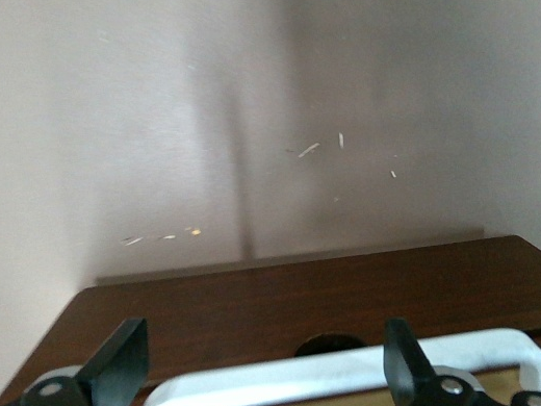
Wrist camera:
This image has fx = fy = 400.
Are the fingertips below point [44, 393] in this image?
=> no
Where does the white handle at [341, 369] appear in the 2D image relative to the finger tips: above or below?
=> below
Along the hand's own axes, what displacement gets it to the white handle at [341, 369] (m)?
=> 0.030 m to the right, 0.014 m down, 0.005 m back
